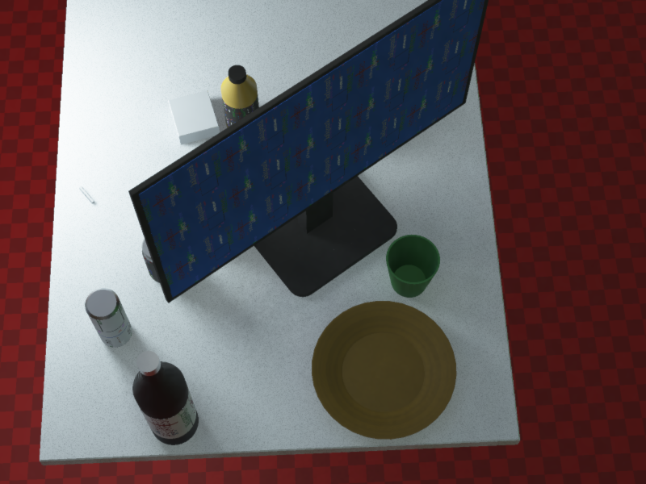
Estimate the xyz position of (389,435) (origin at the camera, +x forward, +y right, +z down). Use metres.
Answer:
(1.741, 0.104, 0.301)

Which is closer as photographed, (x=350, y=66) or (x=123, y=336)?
(x=350, y=66)

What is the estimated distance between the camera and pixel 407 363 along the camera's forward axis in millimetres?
1807

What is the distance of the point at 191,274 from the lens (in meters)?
1.692

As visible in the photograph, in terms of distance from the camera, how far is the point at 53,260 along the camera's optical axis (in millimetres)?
1886

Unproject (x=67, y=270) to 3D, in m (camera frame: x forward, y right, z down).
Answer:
(1.878, -0.428, 0.048)

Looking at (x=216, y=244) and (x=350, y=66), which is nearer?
(x=350, y=66)

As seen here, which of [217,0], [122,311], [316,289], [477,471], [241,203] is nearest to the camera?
[241,203]

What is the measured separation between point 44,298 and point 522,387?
1213mm

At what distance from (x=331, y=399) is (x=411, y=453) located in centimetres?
95.2

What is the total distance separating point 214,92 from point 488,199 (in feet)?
1.731

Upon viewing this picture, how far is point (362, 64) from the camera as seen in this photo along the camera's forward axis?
59.50 inches

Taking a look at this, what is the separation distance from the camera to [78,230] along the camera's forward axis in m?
1.909

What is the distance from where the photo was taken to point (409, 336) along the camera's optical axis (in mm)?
1823

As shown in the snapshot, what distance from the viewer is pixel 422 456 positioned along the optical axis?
266.3 cm

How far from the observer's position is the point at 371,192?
1.928 metres

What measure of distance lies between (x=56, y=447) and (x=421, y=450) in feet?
3.731
